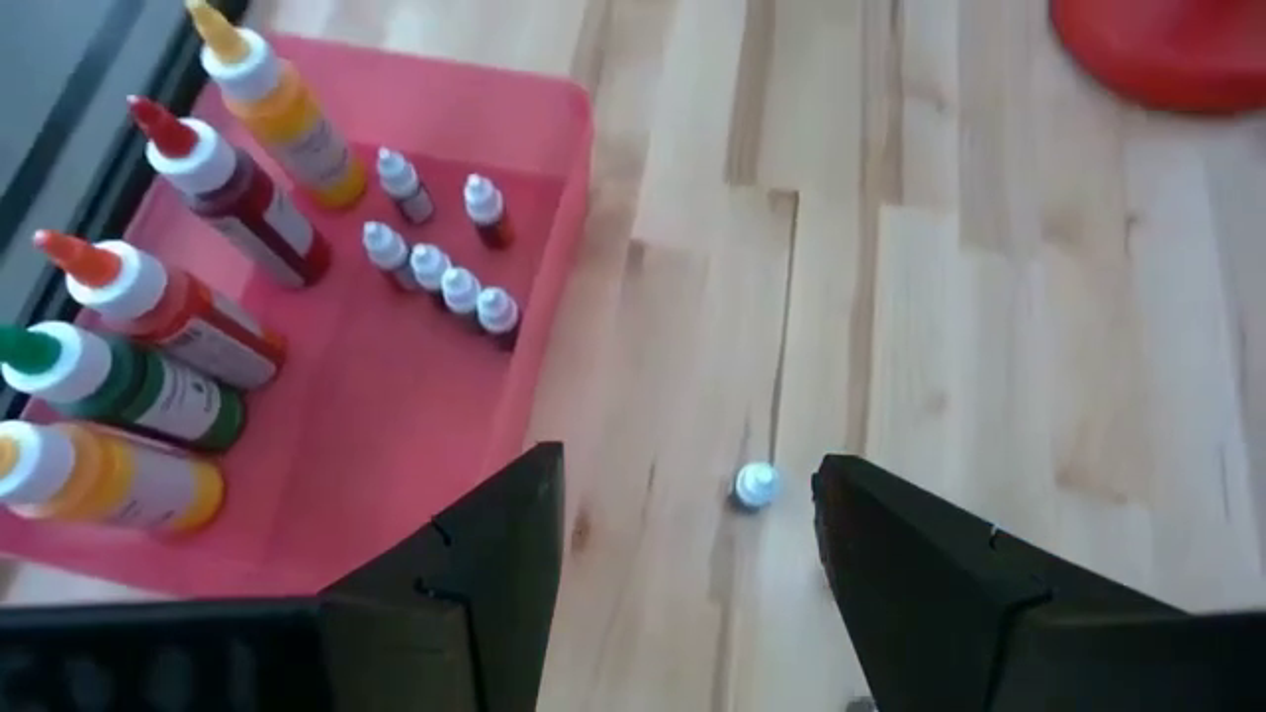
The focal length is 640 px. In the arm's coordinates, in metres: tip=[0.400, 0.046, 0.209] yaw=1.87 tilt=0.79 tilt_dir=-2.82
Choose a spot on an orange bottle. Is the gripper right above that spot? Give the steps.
Orange bottle: pixel (155, 303)
Going straight down, the gripper lands at: (672, 591)
Offset right in the picture ≈ -0.200 m
Offset up in the picture ≈ 0.096 m
Picture right, in the arm's axes = (cos(yaw), sin(yaw)) = (cos(1.87), sin(1.87)) = (-0.295, 0.956)
Picture up, in the arm's axes = (-sin(yaw), cos(yaw)) = (-0.956, -0.295)
Move = offset right × picture right + offset up × picture up = -0.200 × (-0.295, 0.956) + 0.096 × (-0.956, -0.295) = (-0.033, -0.220) m
Goal = tip + move = (0.400, 0.046) + (-0.033, -0.220) = (0.367, -0.174) m
Distance to move = √((-0.033)² + (-0.220)²) = 0.222 m
Lined up (within 0.02 m)? 0.222 ≥ 0.02, so no
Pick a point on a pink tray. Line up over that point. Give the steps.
Pink tray: pixel (388, 418)
Going straight down, the gripper lands at: (672, 591)
Offset right in the picture ≈ -0.138 m
Offset up in the picture ≈ 0.081 m
Picture right, in the arm's axes = (cos(yaw), sin(yaw)) = (cos(1.87), sin(1.87)) = (-0.295, 0.956)
Picture up, in the arm's axes = (-sin(yaw), cos(yaw)) = (-0.956, -0.295)
Move = offset right × picture right + offset up × picture up = -0.138 × (-0.295, 0.956) + 0.081 × (-0.956, -0.295) = (-0.037, -0.156) m
Goal = tip + move = (0.400, 0.046) + (-0.037, -0.156) = (0.363, -0.110) m
Distance to move = √((-0.037)² + (-0.156)²) = 0.160 m
Lined up before the move (within 0.02 m)? 0.160 ≥ 0.02, so no
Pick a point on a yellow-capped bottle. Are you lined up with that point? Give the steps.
Yellow-capped bottle: pixel (270, 99)
Going straight down, the gripper lands at: (672, 591)
Offset right in the picture ≈ -0.176 m
Offset up in the picture ≈ 0.197 m
Picture right, in the arm's axes = (cos(yaw), sin(yaw)) = (cos(1.87), sin(1.87)) = (-0.295, 0.956)
Picture up, in the arm's axes = (-sin(yaw), cos(yaw)) = (-0.956, -0.295)
Move = offset right × picture right + offset up × picture up = -0.176 × (-0.295, 0.956) + 0.197 × (-0.956, -0.295) = (-0.136, -0.226) m
Goal = tip + move = (0.400, 0.046) + (-0.136, -0.226) = (0.264, -0.180) m
Distance to move = √((-0.136)² + (-0.226)²) = 0.264 m
Lined up (within 0.02 m)? 0.264 ≥ 0.02, so no
